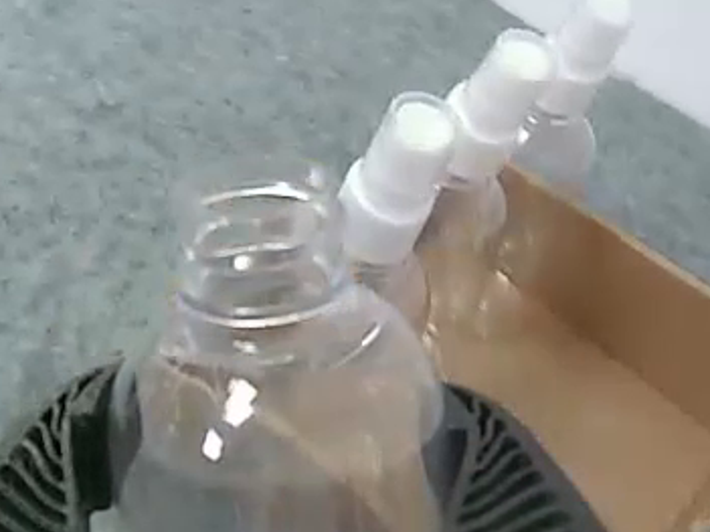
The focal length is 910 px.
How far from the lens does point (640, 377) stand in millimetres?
362

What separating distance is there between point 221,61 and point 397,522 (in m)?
0.366

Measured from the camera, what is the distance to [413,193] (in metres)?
0.215

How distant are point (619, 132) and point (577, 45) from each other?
21.1cm

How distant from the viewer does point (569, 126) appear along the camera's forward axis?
0.993 feet

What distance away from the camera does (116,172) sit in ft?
1.279

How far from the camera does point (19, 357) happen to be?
32.1 centimetres

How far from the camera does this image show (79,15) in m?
0.463

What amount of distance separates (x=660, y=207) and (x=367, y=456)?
34.5 centimetres

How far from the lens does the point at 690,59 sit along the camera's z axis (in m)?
0.476

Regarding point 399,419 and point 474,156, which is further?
point 474,156

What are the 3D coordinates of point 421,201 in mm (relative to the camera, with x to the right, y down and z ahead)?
(16, -16, 219)

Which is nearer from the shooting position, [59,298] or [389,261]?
[389,261]

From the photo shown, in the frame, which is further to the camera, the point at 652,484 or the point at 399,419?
the point at 652,484

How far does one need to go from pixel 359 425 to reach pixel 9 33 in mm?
391

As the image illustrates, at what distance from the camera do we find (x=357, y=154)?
0.428m

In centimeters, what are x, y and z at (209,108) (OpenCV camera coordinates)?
(-6.9, -7.5, 42.8)

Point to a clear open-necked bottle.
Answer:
[272, 484]
